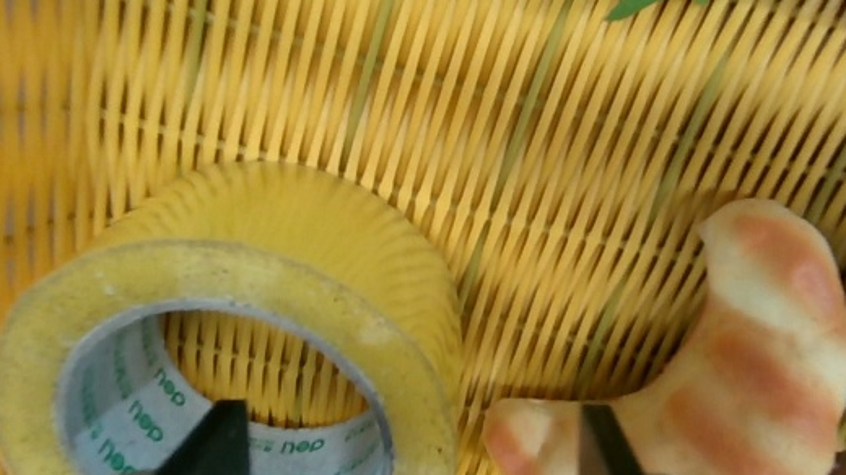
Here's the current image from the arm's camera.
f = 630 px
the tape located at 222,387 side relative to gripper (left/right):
Left.
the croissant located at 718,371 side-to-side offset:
Right by 82 mm.
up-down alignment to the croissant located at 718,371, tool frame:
Up by 10 mm.
